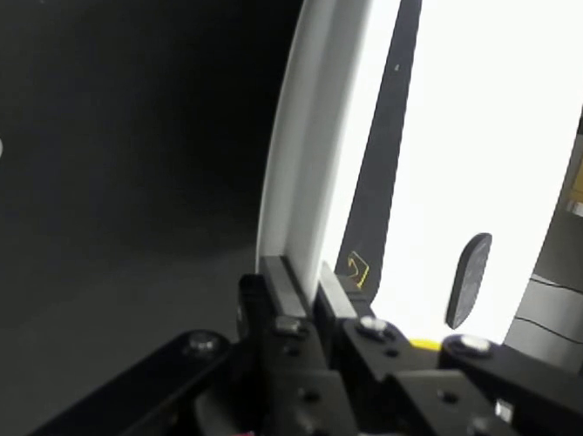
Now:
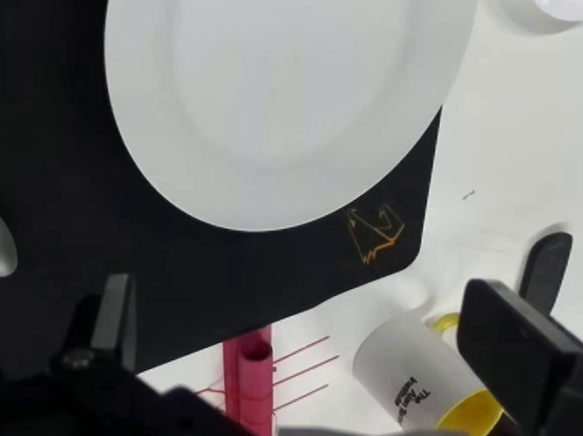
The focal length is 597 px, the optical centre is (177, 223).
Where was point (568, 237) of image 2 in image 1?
[489, 236]
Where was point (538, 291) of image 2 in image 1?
[466, 293]
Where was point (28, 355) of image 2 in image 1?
out of view
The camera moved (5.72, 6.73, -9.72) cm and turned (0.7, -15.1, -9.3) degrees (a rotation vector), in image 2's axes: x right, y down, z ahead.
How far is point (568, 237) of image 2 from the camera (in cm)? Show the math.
In image 1: (489, 236)
Lens distortion: small
Without the rotation = (489, 236) rotated by (-0.7, 15.1, 9.3) degrees = (719, 322)
Disparity in x = 719 - 568 = 151 px
Pixels from centre = 719 - 177 = 542 px
Depth = (focal length * move right - pixels from centre * move ahead) / disparity = (597 * 5.72 - 542 * (-9.72)) / 151 = (3414.84 - (-5268.24)) / 151 = 8683.08 / 151 = 57.5 cm
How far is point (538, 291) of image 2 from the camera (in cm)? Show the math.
In image 1: (466, 293)
Lens distortion: small
Without the rotation = (466, 293) rotated by (-0.7, 15.1, 9.3) degrees = (675, 383)
Disparity in x = 675 - 538 = 137 px
Pixels from centre = 675 - 177 = 498 px
Depth = (focal length * move right - pixels from centre * move ahead) / disparity = (597 * 5.72 - 498 * (-9.72)) / 137 = (3414.84 - (-4840.56)) / 137 = 8255.4 / 137 = 60.3 cm
